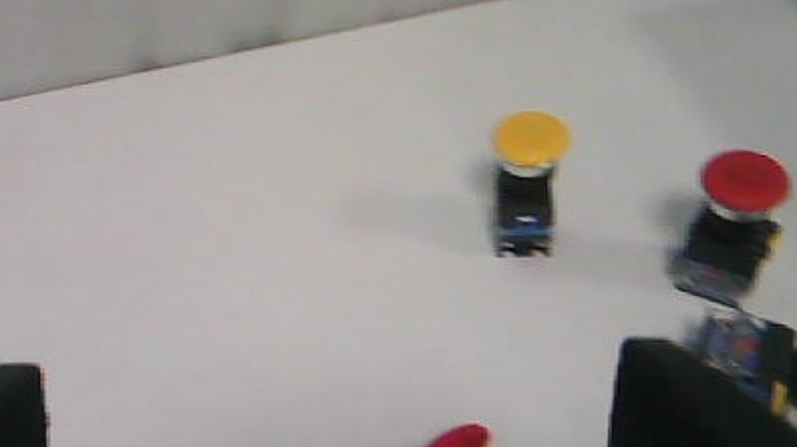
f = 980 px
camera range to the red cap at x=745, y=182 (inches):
18
